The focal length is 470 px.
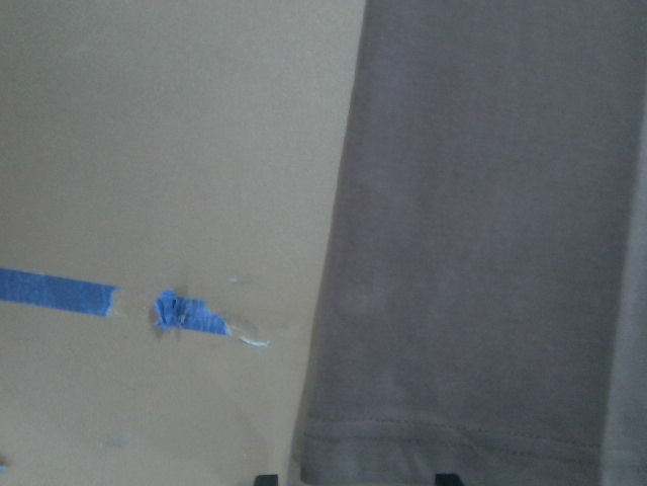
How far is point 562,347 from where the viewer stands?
16.7 centimetres

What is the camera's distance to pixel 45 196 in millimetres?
152

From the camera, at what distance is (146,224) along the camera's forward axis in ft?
0.506

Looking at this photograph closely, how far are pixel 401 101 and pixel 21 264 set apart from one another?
137mm

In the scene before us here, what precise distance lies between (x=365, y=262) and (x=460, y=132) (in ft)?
0.186

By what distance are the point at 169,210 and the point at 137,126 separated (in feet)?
0.096

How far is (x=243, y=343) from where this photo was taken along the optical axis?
157 millimetres

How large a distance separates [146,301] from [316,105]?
0.086 m

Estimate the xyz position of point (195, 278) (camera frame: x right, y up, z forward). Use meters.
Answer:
(-0.042, -0.011, 0.156)

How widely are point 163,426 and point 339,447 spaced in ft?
0.193

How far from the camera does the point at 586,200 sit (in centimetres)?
16.9

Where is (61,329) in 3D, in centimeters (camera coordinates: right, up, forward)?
(-8.5, -2.7, 15.2)

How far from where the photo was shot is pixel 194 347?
155 mm

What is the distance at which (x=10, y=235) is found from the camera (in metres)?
0.151

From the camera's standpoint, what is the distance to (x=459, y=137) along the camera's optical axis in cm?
16.5

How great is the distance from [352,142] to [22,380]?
133mm

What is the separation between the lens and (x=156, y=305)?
6.07 inches

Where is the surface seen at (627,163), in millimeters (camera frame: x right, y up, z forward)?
(110, 30, 171)
